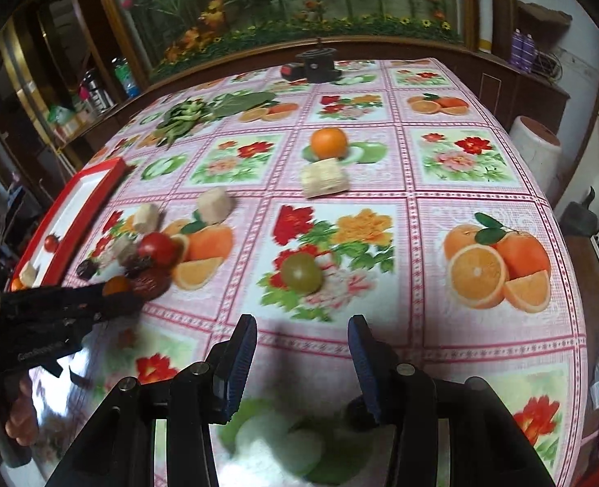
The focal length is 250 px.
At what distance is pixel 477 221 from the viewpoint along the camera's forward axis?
151 millimetres

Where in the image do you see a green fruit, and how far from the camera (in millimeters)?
[301, 273], 145 millimeters

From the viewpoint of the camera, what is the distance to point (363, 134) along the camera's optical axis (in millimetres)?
254

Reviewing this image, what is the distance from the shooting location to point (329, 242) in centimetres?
17.6

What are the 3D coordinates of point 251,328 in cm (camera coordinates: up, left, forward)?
(-3.9, 2.2, 11.1)

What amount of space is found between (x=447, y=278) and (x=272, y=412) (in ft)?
0.43

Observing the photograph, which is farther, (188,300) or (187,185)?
(187,185)

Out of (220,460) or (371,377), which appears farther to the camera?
(220,460)

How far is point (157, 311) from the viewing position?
168mm

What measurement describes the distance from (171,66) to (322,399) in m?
1.61

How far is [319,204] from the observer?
7.91 inches

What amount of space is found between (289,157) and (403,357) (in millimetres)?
210

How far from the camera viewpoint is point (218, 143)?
0.30 meters

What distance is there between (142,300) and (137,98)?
1570 mm

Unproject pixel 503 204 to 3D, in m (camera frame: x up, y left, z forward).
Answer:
(0.034, -0.164, 0.151)

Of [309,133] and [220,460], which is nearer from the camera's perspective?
[220,460]

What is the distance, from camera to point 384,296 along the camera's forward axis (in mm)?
143

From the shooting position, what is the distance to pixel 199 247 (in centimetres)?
19.8
